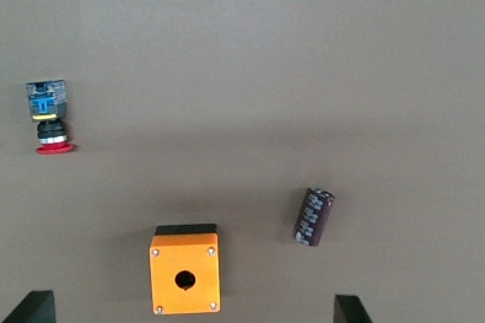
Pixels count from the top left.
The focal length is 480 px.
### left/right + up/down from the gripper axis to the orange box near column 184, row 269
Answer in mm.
left 34 mm, then down 125 mm

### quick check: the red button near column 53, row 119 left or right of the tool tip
left

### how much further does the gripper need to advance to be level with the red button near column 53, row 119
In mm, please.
around 347 mm

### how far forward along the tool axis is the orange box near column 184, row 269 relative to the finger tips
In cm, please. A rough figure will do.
around 33 cm

